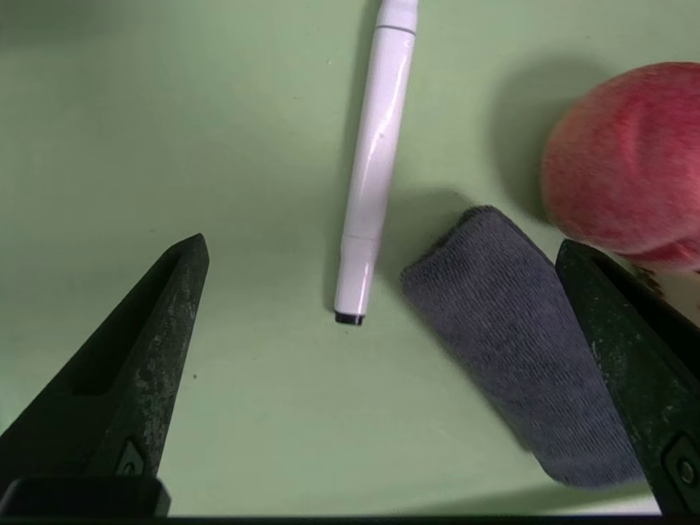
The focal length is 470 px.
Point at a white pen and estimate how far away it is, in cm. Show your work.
Position in the image: (394, 31)
Opposite edges: (354, 157), (393, 164)
Span in pixels = sqrt((393 - 354)^2 + (164 - 157)^2) = 40 px
Real span ≈ 1.6 cm
Distance from the camera = focal length * real span / span in pixels = 470 * 1.6 / 40 = 18.8 cm
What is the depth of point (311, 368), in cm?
20.9
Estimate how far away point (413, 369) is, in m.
0.213
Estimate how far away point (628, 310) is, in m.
0.092
